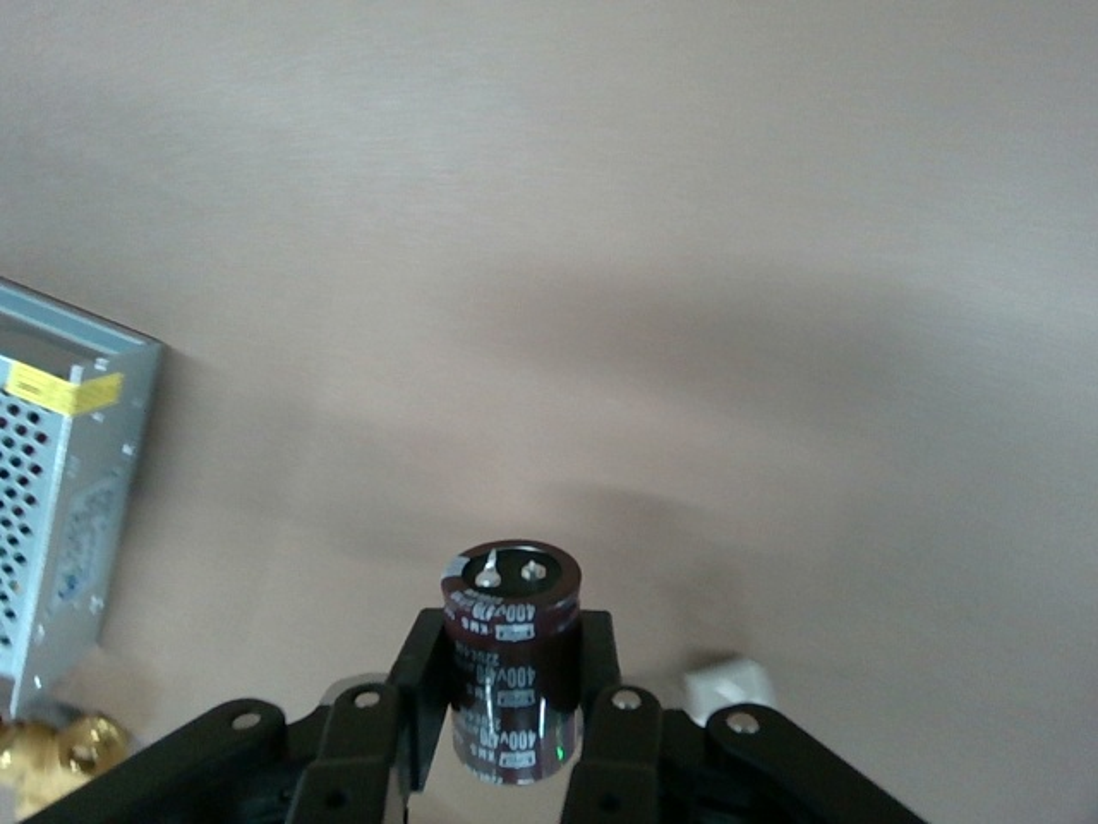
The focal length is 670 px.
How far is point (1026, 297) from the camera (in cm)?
20.2
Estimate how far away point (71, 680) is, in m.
0.263
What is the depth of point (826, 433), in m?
0.218
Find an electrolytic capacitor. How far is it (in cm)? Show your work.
Location: (508, 591)
Opposite edges: (511, 541), (511, 783)
Size in the image = 783 - 541 = 242 px
True size ~ 5.2 cm
Depth = focal length * true size / size in the image = 670 * 5.2 / 242 = 14.4 cm
